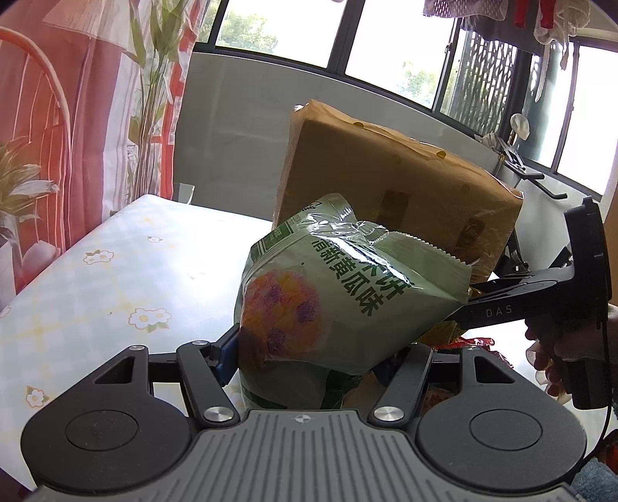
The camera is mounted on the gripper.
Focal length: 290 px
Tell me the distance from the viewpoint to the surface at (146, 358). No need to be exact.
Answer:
I'd estimate 8 centimetres.
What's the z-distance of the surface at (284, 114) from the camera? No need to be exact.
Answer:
Roughly 137 centimetres.
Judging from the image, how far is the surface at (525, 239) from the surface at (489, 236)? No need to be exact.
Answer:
Close to 173 centimetres.
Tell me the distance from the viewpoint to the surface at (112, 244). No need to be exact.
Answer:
It's roughly 36 centimetres from the lens.
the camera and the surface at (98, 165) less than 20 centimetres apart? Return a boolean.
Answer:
false
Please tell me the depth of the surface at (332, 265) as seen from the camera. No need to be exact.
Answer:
That's 10 centimetres.
